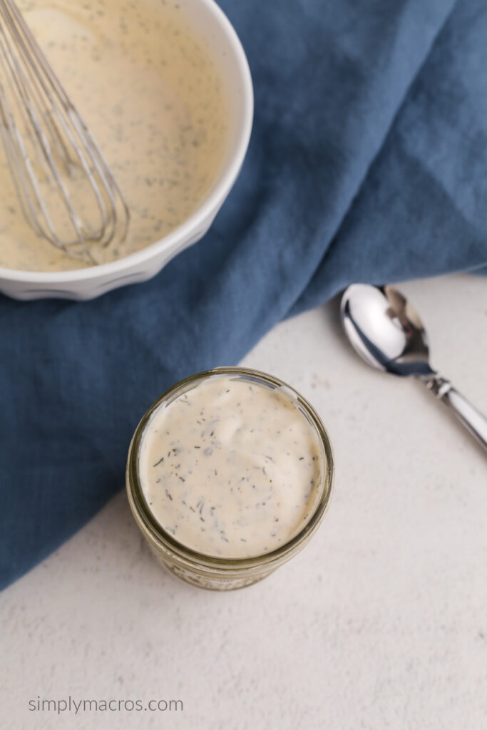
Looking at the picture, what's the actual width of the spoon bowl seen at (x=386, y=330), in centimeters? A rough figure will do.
3 cm

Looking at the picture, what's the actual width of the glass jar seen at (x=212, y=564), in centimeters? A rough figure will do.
7 cm

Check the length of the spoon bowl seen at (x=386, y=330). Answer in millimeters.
50 mm

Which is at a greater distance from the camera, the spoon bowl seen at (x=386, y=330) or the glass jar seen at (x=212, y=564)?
the spoon bowl

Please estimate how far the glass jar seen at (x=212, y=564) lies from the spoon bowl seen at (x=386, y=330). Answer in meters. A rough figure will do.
0.15 m

